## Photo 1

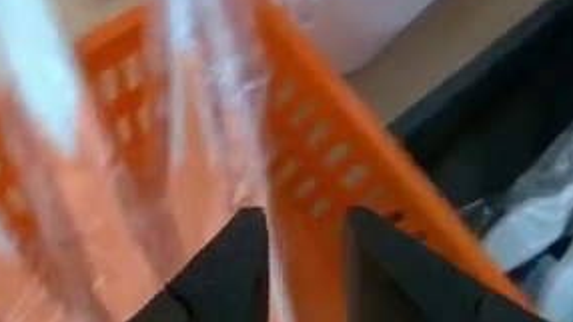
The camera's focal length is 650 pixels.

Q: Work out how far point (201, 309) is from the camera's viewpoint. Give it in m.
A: Somewhere near 0.071 m.
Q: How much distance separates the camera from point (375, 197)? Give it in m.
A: 0.161 m or so.
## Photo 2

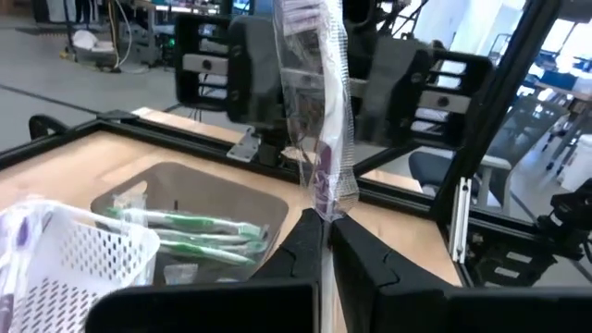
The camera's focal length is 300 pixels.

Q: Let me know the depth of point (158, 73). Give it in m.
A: The camera is 4.131 m from point (158, 73).
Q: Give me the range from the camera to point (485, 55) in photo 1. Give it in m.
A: Approximately 0.167 m.
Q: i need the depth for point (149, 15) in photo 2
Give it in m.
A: 4.248 m from the camera.
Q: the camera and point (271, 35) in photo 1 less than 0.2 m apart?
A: yep
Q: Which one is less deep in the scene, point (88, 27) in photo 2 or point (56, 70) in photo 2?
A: Pretty sure it's point (56, 70) in photo 2.
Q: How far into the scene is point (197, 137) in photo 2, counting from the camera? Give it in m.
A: Maybe 0.652 m.
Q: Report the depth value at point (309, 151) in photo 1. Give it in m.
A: Estimated at 0.169 m.
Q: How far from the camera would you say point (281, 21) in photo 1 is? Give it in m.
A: 0.153 m.
